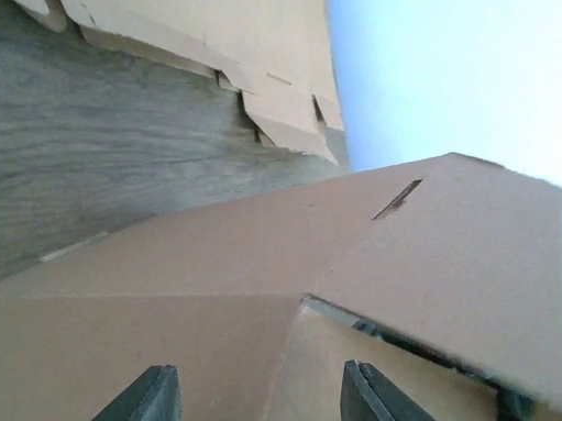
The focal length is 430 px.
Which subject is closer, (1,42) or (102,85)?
(1,42)

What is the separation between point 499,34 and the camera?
2.214ft

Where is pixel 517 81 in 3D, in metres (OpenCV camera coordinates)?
(0.355, -0.193, 0.671)

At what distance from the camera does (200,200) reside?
0.46 meters

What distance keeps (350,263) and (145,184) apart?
0.941ft

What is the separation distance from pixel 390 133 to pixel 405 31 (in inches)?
6.65

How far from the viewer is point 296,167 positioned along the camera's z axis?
24.62 inches

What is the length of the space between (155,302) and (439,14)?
28.23 inches

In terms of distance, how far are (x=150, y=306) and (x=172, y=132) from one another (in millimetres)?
294

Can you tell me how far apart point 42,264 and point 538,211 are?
314mm

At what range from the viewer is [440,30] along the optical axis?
0.72 metres

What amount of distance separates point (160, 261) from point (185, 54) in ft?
0.83

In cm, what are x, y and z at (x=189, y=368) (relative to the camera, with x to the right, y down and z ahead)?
(-2.8, 4.9, 13.0)

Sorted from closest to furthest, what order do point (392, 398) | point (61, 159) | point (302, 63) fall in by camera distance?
1. point (392, 398)
2. point (61, 159)
3. point (302, 63)

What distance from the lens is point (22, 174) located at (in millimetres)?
303

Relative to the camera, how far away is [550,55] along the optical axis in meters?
0.65

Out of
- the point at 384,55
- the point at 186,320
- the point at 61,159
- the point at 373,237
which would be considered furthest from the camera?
the point at 384,55

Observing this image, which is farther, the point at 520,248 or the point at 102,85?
the point at 102,85

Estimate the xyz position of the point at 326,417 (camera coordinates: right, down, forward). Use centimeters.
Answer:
(1.3, 5.8, 11.9)

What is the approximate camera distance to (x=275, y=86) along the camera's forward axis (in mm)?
590

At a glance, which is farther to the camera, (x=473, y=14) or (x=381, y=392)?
(x=473, y=14)

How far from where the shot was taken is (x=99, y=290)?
7.75 inches

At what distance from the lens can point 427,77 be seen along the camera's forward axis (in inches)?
29.04
